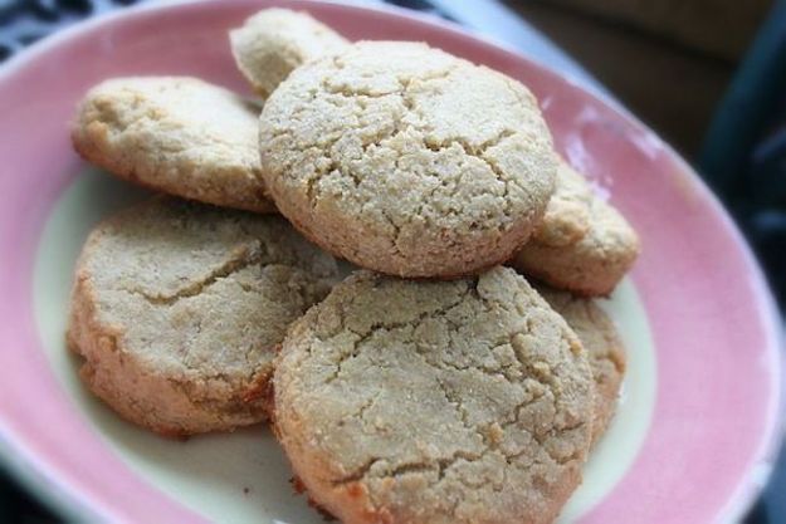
### Give your best guess for how wide the round cookie at 406,160 is. Round it.
0.06 m

### From where this photo was taken, how far away is the round cookie at 406,160? Round it.
0.31 m

